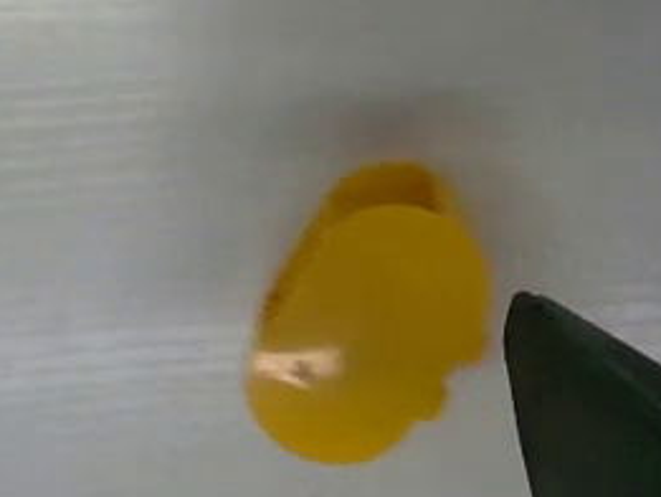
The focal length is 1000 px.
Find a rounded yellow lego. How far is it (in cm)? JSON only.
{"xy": [376, 305], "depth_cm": 20.4}
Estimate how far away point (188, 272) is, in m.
0.242
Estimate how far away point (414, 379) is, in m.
0.208
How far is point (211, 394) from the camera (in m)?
0.252
